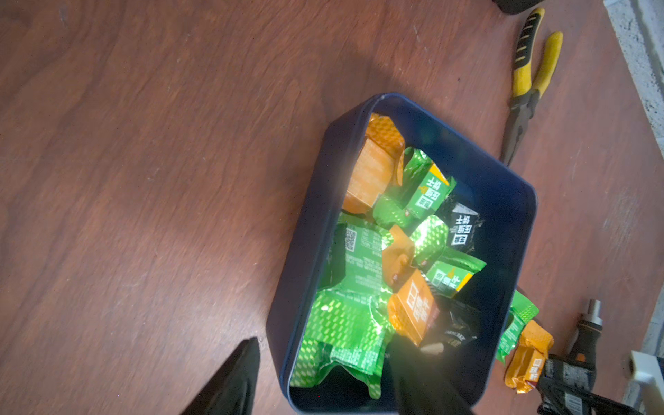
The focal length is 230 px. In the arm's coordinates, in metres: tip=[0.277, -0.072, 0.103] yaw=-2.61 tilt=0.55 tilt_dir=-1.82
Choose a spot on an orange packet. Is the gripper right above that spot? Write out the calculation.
Orange packet: at (413, 312)
Going straight down, the gripper lands at: (300, 300)
Offset right in the picture ≈ 0.091 m
Offset up in the picture ≈ -0.029 m
Picture right, in the arm's axes = (cos(yaw), sin(yaw)) = (cos(-2.61), sin(-2.61)) = (-0.862, -0.507)
Picture up, in the arm's axes = (-sin(yaw), cos(yaw)) = (0.507, -0.862)
Move = offset right × picture right + offset up × picture up = 0.091 × (-0.862, -0.507) + (-0.029) × (0.507, -0.862) = (-0.093, -0.021) m
Target = tip + move = (0.277, -0.072) + (-0.093, -0.021) = (0.184, -0.093) m
Length of the move = √((-0.093)² + (-0.021)²) = 0.095 m
Lined up (within 0.02 m)? 0.095 ≥ 0.02, so no
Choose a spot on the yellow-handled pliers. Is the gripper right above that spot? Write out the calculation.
Yellow-handled pliers: at (526, 91)
Going straight down, the gripper lands at: (300, 300)
Offset right in the picture ≈ 0.268 m
Offset up in the picture ≈ 0.158 m
Picture right, in the arm's axes = (cos(yaw), sin(yaw)) = (cos(-2.61), sin(-2.61)) = (-0.862, -0.507)
Picture up, in the arm's axes = (-sin(yaw), cos(yaw)) = (0.507, -0.862)
Move = offset right × picture right + offset up × picture up = 0.268 × (-0.862, -0.507) + 0.158 × (0.507, -0.862) = (-0.151, -0.272) m
Target = tip + move = (0.277, -0.072) + (-0.151, -0.272) = (0.126, -0.344) m
Length of the move = √((-0.151)² + (-0.272)²) = 0.311 m
Lined up (within 0.02 m)? 0.311 ≥ 0.02, so no
